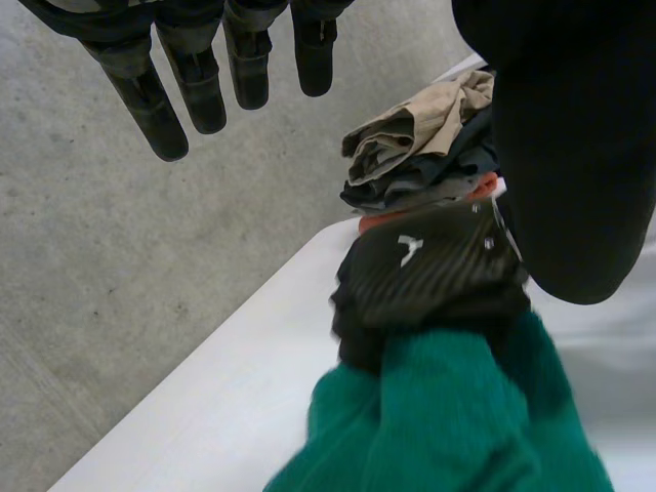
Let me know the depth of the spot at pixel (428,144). 0.564m
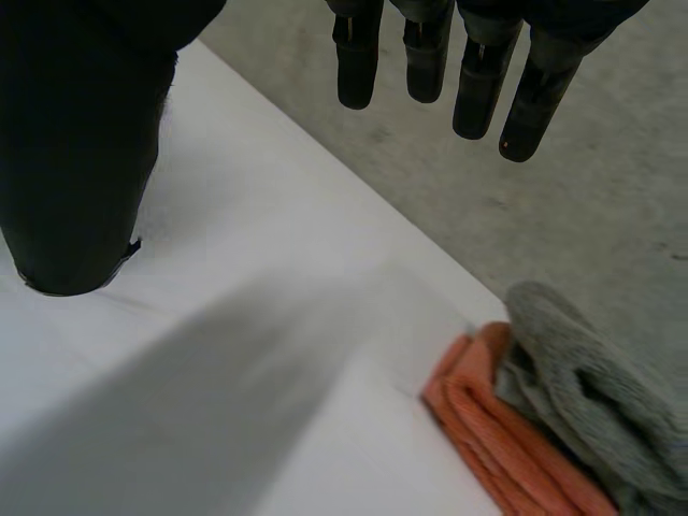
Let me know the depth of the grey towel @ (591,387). 0.239m
